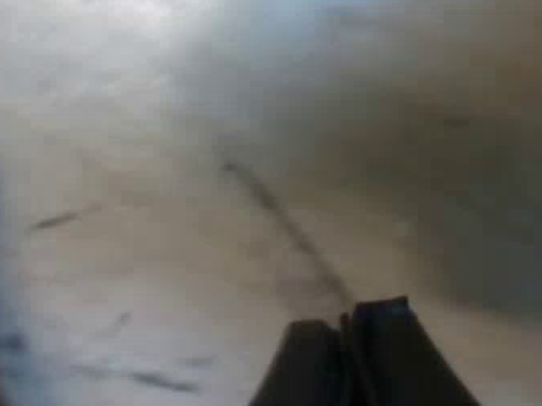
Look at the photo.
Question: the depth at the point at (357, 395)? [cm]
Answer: 10.2 cm

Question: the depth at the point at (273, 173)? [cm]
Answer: 14.6 cm

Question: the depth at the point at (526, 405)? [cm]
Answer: 15.3 cm

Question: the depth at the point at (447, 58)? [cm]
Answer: 13.4 cm

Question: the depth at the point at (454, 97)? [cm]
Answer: 13.6 cm

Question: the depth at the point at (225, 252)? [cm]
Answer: 15.3 cm

